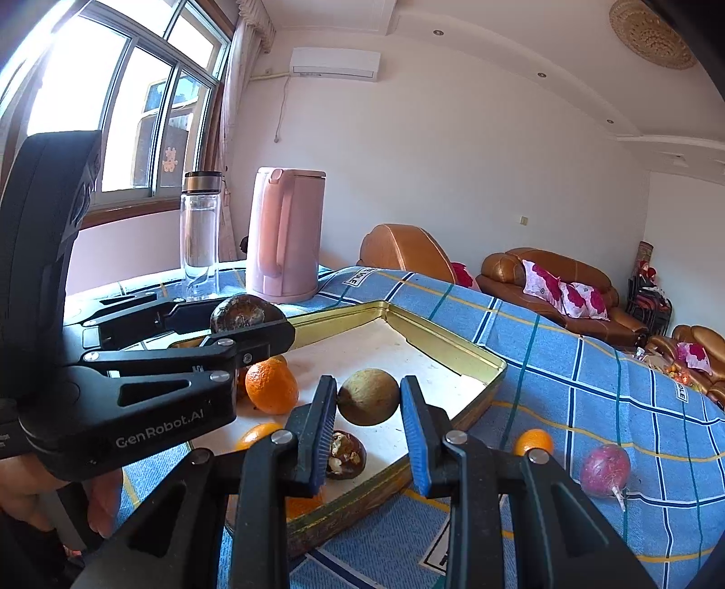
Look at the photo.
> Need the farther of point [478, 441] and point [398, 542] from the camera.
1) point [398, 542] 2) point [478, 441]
1
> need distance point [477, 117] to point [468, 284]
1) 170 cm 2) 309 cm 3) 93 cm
1
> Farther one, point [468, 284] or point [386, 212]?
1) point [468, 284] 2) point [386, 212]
2
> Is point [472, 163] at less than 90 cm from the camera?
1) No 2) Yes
1
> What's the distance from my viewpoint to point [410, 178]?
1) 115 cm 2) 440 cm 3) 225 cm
3
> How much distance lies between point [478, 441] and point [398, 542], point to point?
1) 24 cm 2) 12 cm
2
